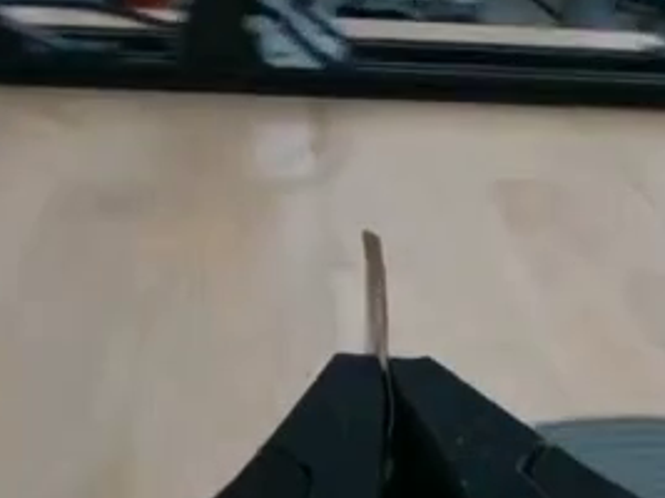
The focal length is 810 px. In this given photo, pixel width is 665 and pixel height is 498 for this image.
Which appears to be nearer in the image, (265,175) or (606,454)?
(606,454)

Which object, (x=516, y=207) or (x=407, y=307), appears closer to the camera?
(x=407, y=307)

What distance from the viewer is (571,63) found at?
0.587 meters

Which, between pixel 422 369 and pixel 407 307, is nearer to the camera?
pixel 422 369

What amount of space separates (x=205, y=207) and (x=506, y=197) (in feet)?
0.534

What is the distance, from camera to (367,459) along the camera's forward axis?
0.073m

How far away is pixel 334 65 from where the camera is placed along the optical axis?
21.26 inches

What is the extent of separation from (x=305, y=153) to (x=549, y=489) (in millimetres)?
413

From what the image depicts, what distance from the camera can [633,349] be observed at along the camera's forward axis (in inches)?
13.26

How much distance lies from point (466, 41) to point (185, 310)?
373 millimetres

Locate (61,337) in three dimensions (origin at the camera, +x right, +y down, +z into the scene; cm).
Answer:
(-10.7, 3.5, 31.3)

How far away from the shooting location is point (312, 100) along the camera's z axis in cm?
54.1

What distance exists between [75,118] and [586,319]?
31.9 cm

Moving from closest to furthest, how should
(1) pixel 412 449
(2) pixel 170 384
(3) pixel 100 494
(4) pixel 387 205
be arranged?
(1) pixel 412 449 < (3) pixel 100 494 < (2) pixel 170 384 < (4) pixel 387 205

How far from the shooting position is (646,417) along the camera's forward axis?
11.76 inches

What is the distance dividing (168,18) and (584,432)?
0.432m

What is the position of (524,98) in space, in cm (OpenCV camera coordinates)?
(13.1, -10.4, 55.9)

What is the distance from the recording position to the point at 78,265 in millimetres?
357

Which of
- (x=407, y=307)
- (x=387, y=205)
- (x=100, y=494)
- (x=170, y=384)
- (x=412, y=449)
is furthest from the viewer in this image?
(x=387, y=205)

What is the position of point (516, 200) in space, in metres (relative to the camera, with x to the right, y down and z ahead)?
(0.099, -0.026, 0.441)

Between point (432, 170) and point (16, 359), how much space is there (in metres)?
0.257

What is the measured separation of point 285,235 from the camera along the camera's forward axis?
392 millimetres

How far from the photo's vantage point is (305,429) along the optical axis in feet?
0.259
